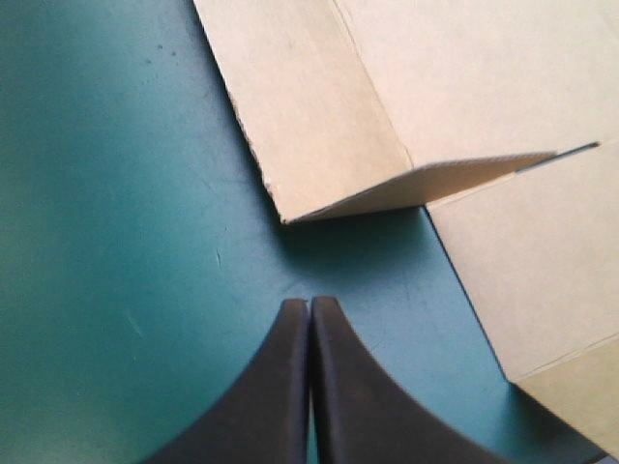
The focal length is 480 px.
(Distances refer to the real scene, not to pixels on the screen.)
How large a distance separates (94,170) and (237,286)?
0.112m

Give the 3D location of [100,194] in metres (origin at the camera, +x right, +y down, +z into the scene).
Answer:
(-0.120, -0.008, 0.281)

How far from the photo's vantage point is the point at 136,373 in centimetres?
24.9

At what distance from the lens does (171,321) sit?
25.8 cm

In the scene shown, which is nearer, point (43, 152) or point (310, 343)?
point (310, 343)

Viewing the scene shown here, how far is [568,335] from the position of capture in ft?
0.853

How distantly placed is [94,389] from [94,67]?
19.5cm

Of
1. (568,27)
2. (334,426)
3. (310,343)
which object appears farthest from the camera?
(568,27)

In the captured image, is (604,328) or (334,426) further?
(604,328)

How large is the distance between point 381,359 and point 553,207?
5.35 inches

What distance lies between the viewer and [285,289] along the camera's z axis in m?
0.265

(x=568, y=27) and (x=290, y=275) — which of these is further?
(x=568, y=27)

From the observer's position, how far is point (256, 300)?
0.862ft

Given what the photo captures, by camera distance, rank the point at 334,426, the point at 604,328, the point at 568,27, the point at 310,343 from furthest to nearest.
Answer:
the point at 568,27 > the point at 604,328 > the point at 310,343 > the point at 334,426

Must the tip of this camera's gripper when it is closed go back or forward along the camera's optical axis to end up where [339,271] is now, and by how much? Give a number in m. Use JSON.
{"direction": "forward", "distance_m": 0.149}

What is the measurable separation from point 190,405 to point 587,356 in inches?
8.21

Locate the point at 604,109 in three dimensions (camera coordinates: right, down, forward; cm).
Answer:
(18.9, -6.3, 30.7)

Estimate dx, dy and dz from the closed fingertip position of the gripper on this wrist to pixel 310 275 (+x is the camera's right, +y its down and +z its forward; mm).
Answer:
(1, 6, 148)

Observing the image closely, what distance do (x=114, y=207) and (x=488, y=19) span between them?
0.897ft

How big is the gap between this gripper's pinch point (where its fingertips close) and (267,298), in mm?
146

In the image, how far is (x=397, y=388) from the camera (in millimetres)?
78

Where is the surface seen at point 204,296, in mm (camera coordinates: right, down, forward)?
(-56, 48, 263)

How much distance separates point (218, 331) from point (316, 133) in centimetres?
13.0

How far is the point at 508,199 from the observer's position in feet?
0.934

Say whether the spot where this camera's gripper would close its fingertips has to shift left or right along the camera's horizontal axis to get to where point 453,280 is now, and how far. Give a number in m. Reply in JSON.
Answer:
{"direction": "right", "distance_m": 0.081}

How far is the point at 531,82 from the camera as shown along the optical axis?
313 millimetres

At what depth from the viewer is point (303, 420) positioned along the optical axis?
0.239ft
